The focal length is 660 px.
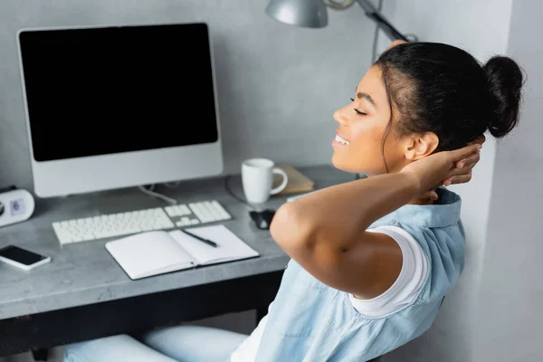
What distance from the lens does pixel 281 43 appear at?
2006mm

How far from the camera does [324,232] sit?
83cm

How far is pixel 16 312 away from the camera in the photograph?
1301mm

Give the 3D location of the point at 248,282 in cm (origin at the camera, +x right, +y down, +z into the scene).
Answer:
(-5, 24, 156)

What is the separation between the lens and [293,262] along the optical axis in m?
1.12

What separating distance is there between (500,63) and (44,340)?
1046 millimetres

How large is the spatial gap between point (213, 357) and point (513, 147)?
86 centimetres

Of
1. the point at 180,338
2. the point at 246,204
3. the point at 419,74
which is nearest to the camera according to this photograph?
the point at 419,74

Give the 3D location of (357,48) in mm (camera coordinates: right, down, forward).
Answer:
(271, -421, 2109)

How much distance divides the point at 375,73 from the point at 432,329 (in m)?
1.00

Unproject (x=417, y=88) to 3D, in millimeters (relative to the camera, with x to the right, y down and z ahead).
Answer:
(230, -146, 1044)

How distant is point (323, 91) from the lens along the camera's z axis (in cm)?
211

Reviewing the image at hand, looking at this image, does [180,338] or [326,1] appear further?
[326,1]

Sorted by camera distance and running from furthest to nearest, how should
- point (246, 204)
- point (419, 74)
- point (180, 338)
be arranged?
point (246, 204) → point (180, 338) → point (419, 74)

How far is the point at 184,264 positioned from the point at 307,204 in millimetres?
673

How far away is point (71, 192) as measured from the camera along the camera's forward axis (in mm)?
1646

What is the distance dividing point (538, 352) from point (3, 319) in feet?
4.57

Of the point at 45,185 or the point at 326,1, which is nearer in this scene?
the point at 45,185

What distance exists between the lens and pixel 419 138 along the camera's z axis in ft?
3.48

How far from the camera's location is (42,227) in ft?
5.38

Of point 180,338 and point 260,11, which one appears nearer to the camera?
point 180,338

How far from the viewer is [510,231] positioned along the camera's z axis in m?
1.67

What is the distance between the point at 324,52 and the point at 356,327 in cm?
122
